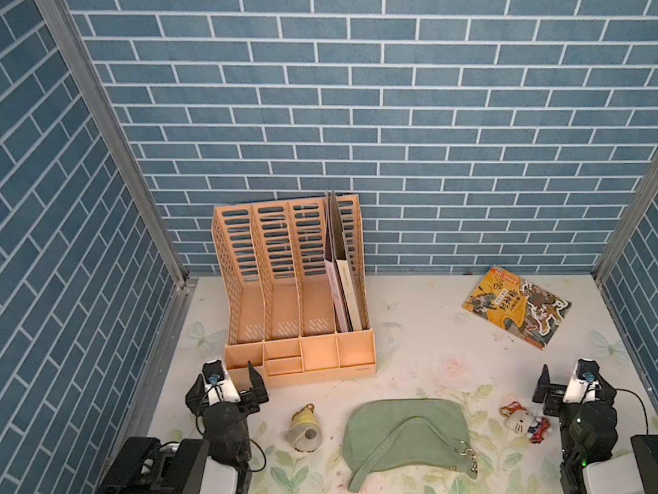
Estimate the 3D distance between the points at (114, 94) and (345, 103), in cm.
46.4
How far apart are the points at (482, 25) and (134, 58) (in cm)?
65.2
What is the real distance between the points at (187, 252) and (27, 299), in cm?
51.8
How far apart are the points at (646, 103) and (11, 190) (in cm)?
117.1
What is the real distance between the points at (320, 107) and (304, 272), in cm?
41.9
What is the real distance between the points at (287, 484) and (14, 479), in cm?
43.5
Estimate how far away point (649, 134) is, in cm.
95.9
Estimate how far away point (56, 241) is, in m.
0.79
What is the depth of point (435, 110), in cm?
91.7
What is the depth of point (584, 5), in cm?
77.5
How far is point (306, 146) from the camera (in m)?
0.97
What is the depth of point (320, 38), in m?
0.81
